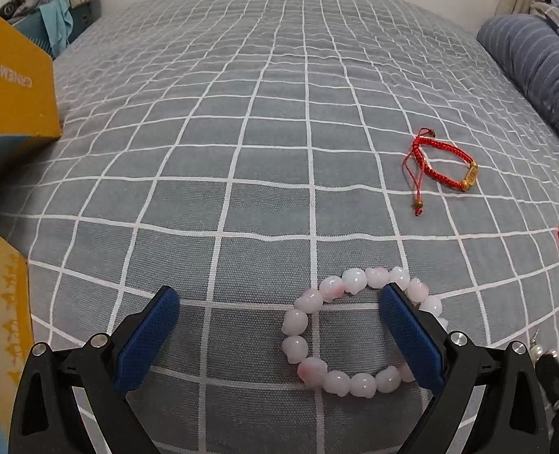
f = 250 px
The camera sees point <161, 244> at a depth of 123 millimetres.
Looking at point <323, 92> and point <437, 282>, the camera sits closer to point <437, 282>.
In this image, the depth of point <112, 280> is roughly 108 millimetres.
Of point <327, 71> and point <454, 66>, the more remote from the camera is point <454, 66>.
